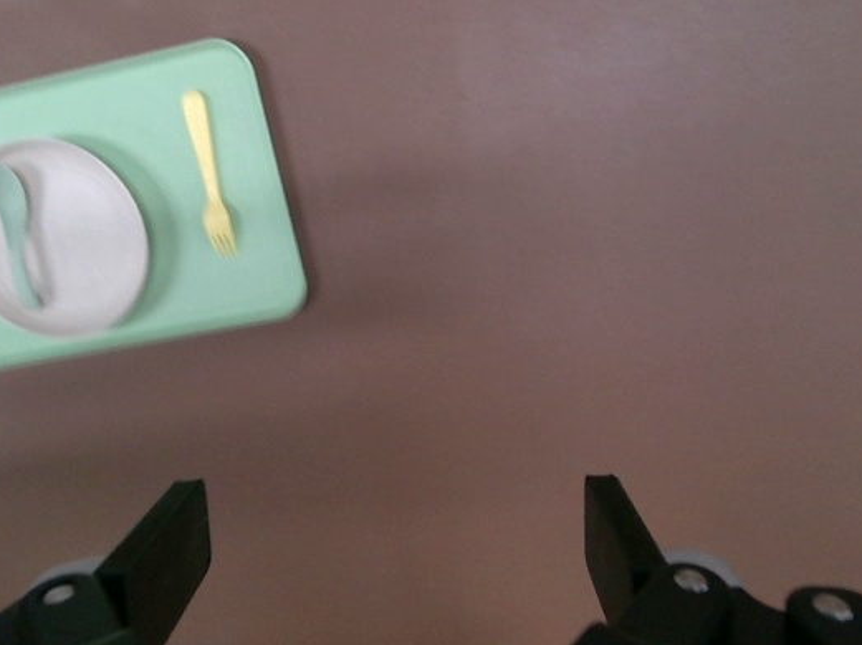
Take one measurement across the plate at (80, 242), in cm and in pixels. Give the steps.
Real span: about 19.8 cm
Opposite edges: (49, 139), (49, 336)
Apparent span = 336 - 139 = 197 px
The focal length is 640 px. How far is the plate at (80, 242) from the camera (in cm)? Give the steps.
Depth = focal length * real span / apparent span = 640 * 19.8 / 197 = 64.3 cm
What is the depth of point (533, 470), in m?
0.649
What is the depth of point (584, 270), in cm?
60.0
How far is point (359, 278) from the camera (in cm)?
62.0
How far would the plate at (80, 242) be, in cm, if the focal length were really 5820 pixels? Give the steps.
Depth = focal length * real span / apparent span = 5820 * 19.8 / 197 = 585.0 cm
